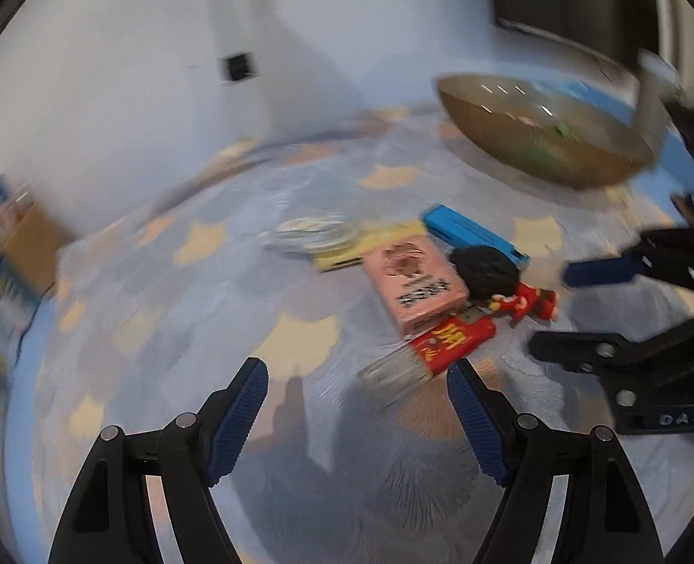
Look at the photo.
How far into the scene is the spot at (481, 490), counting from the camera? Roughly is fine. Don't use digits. ninety-five millimetres
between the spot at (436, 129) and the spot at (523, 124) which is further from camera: the spot at (436, 129)
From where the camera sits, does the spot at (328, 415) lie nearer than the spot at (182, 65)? yes
